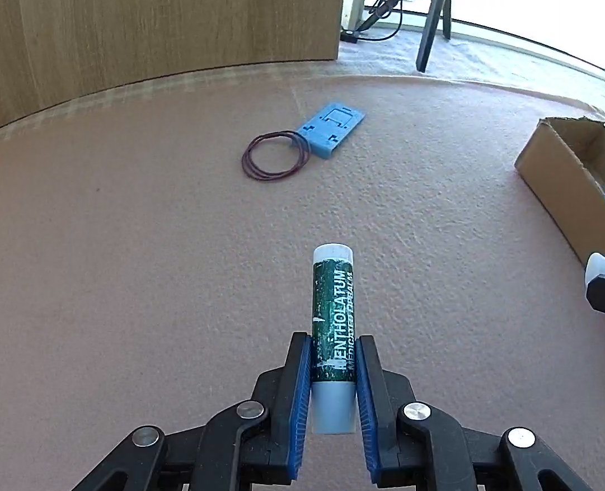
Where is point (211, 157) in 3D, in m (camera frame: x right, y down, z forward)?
(-0.076, -0.072, 0.270)

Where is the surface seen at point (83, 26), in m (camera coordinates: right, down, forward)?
(-0.249, -0.241, 0.266)

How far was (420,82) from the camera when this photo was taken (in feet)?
1.22

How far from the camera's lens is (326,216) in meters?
0.24

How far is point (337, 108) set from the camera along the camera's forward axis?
0.31m

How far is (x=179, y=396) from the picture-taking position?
168 mm

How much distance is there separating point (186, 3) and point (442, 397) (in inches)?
16.79

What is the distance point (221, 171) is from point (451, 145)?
0.713 feet

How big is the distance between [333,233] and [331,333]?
0.419 feet

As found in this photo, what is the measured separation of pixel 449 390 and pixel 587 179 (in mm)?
209

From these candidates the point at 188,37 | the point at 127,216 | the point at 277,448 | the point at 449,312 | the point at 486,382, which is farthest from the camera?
the point at 188,37

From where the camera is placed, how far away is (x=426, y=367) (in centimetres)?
18.6

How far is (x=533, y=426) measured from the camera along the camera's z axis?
161 millimetres

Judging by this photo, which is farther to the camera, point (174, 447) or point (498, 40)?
point (498, 40)

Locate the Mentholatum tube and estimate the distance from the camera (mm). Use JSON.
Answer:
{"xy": [331, 314], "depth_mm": 117}

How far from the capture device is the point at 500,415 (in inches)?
6.60

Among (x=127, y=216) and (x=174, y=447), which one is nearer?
(x=174, y=447)

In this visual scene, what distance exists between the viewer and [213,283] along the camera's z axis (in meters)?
0.21
